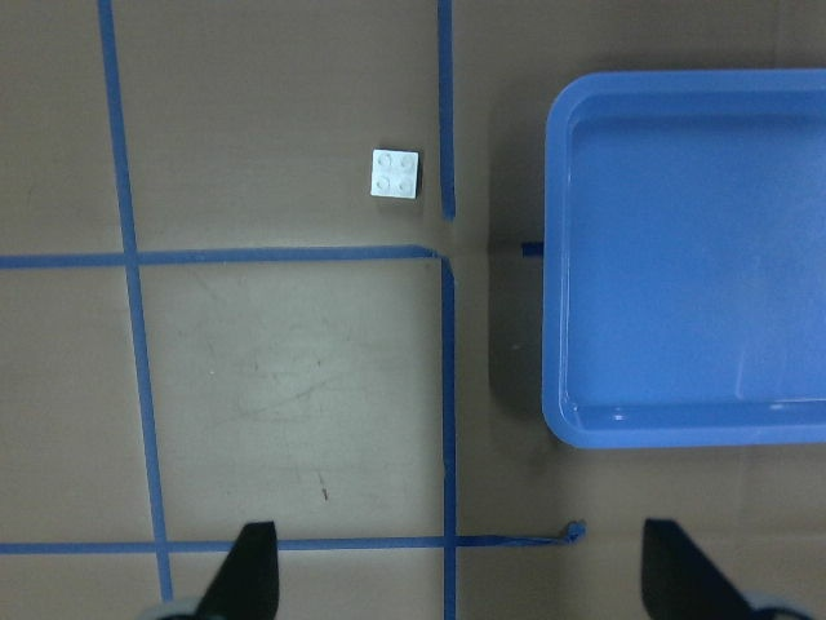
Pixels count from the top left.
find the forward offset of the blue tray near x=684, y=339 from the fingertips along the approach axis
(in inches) 12.2 in
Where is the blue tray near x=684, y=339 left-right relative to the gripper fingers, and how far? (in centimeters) right: 19.4 cm
